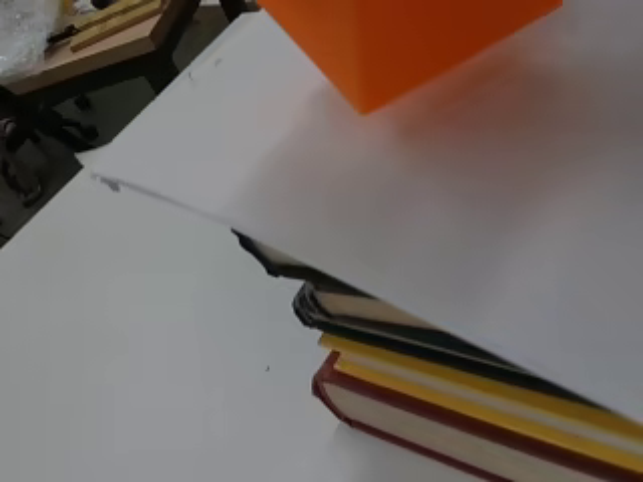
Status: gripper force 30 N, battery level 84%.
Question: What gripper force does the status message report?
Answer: 30 N

Question: What's the camera depth reading for the spot at (473, 400) in cm?
Answer: 21.4

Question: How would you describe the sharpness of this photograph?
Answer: The image is somewhat soft and lacks fine detail.

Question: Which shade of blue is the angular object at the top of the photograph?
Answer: Orange

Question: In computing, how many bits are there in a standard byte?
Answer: Eight bits

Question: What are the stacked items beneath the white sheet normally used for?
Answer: Reading

